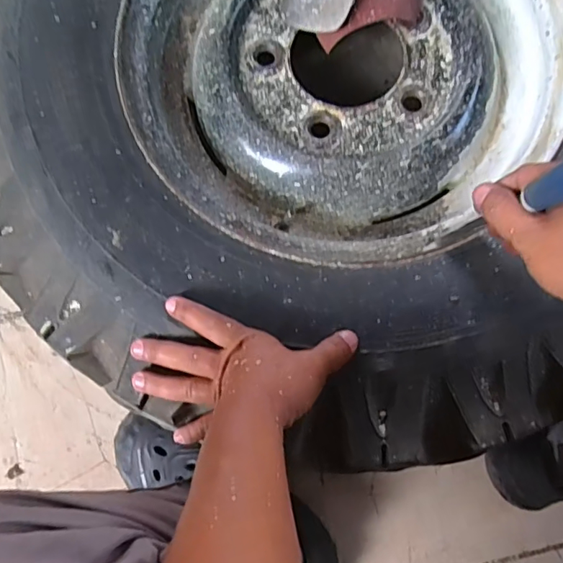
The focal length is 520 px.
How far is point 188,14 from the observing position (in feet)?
1.897

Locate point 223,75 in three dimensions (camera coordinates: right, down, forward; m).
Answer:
(-0.056, -0.200, 0.519)

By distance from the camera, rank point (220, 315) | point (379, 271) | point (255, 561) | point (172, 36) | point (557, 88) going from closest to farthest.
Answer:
point (255, 561)
point (220, 315)
point (379, 271)
point (557, 88)
point (172, 36)

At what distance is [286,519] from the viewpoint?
0.256 meters

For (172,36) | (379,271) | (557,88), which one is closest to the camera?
(379,271)

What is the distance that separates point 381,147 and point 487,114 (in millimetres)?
114

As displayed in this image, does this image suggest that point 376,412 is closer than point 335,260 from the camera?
Yes

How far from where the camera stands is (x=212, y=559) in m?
0.210

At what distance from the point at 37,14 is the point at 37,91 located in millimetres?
77

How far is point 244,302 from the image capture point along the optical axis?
0.427 m

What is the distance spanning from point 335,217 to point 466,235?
127 millimetres

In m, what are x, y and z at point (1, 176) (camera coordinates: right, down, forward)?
(-0.244, -0.091, 0.464)

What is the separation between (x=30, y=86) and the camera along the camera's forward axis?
1.545 ft

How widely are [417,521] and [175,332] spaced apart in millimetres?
368

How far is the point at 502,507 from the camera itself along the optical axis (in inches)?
22.64

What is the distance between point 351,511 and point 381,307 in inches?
11.34

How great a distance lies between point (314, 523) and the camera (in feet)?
1.835

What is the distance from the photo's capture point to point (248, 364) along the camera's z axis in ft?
1.165

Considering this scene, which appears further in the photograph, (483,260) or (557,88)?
(557,88)

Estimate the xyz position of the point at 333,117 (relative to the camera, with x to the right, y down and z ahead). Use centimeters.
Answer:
(5.2, -16.2, 52.3)

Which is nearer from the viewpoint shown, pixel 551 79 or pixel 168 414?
pixel 168 414

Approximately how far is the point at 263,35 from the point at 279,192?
0.552ft

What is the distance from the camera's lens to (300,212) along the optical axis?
527 mm
